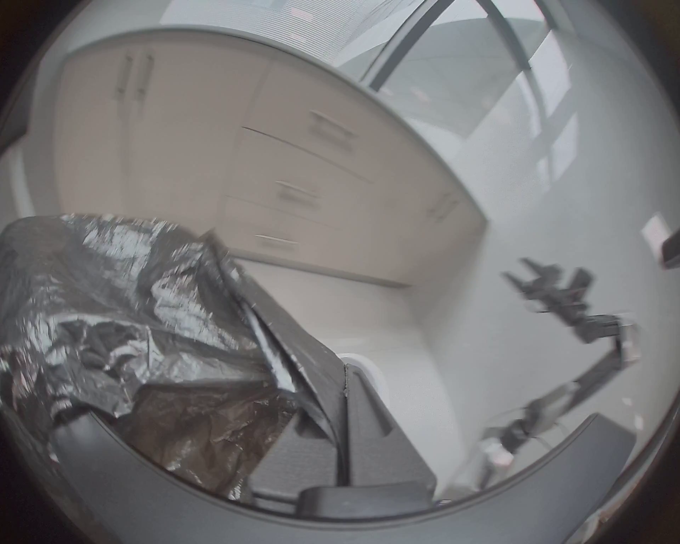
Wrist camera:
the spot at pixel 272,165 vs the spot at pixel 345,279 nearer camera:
spot at pixel 272,165
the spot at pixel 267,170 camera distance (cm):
48.5
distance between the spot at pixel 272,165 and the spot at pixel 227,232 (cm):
30.4
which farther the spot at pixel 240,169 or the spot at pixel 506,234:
spot at pixel 506,234
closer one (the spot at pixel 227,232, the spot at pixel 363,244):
spot at pixel 227,232
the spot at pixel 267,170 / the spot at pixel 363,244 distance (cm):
51.6
